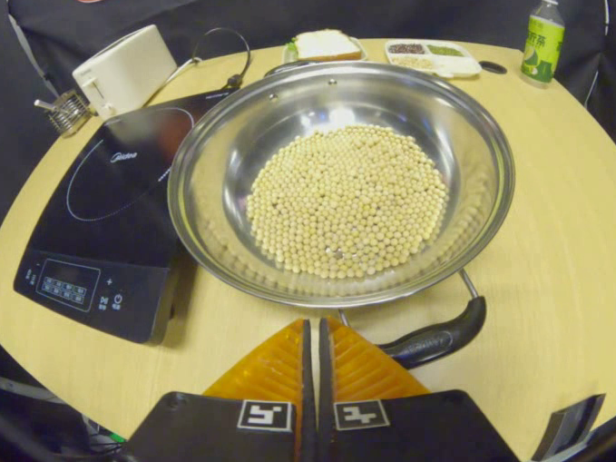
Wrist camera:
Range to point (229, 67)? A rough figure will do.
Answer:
approx. 52cm
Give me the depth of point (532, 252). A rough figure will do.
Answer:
approx. 21cm
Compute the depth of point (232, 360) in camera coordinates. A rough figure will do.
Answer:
approx. 21cm
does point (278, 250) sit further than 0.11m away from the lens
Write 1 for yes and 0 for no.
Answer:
1
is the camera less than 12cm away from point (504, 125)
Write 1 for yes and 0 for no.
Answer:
0
